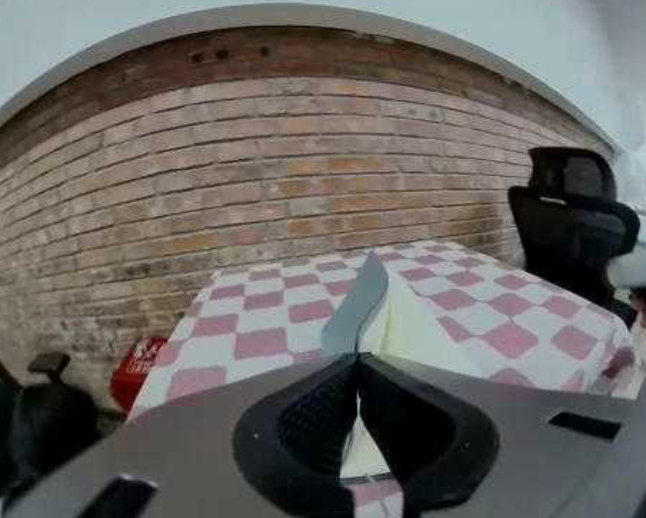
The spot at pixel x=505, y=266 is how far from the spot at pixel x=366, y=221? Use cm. roughly 42.6 cm
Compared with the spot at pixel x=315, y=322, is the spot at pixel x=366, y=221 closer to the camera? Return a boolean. False
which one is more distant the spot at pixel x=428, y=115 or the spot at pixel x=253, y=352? The spot at pixel x=428, y=115 is more distant.
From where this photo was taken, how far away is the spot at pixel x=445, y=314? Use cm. About 33.1 cm from the camera.
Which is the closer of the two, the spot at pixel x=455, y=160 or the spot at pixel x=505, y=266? Going with the spot at pixel x=505, y=266.
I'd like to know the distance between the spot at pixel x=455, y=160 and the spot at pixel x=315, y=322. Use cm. ~72.4 cm
